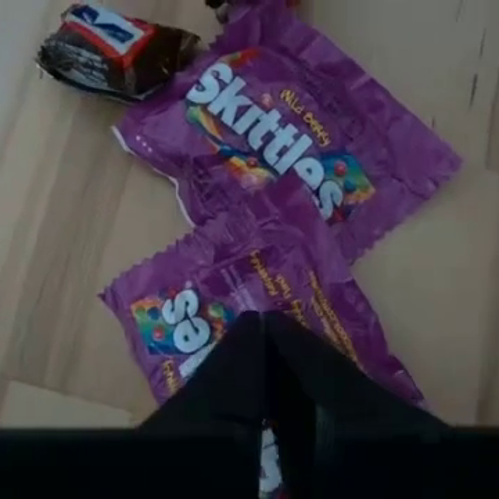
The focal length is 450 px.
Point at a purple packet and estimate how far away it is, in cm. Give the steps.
Pixel: (275, 108)
Edge pixels: (197, 61), (376, 240)
Size in pixels = √((376 - 197)² + (240 - 61)²) = 253 px
Real size ≈ 7.6 cm
Depth = focal length × real size / size in pixels = 450 × 7.6 / 253 = 13.5 cm
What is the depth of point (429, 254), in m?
0.13
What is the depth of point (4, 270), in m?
0.15
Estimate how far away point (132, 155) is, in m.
0.15
